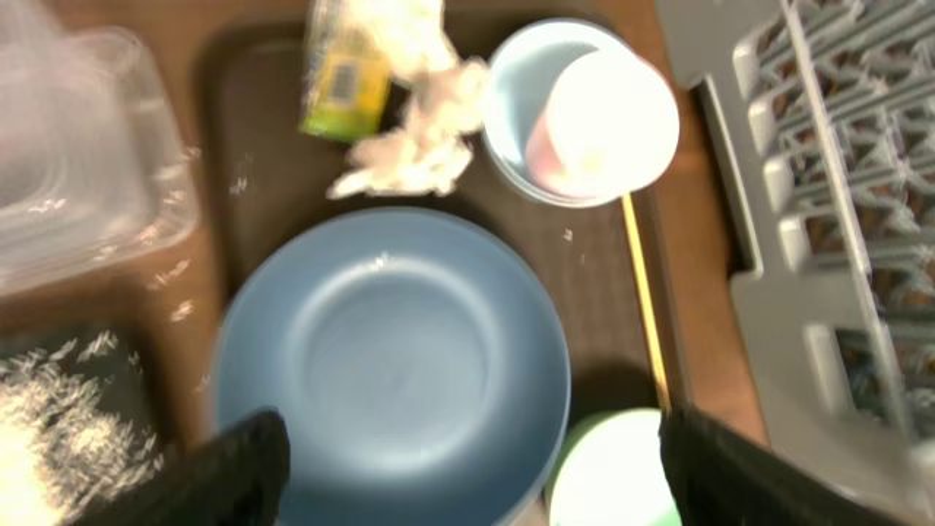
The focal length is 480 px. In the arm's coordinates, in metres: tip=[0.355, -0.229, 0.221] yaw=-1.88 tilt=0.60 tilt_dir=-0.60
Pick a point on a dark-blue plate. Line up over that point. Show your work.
Dark-blue plate: pixel (395, 338)
Going straight down, the gripper lands at: (403, 351)
Error right in the picture: about -0.006 m
Error up in the picture: about 0.009 m
Picture right, in the arm's axes = (cos(yaw), sin(yaw)) = (cos(-1.88), sin(-1.88)) = (-0.304, -0.953)
Picture up, in the arm's axes = (-sin(yaw), cos(yaw)) = (0.953, -0.304)
Move = error right * picture right + error up * picture up = -0.006 * (-0.304, -0.953) + 0.009 * (0.953, -0.304) = (0.010, 0.003) m
New position = tip + move = (0.355, -0.229) + (0.010, 0.003) = (0.365, -0.226) m
Length of the move = sqrt(0.010^2 + 0.003^2) = 0.010 m
Lined up to begin with (within 0.02 m)? 0.010 < 0.02, so yes
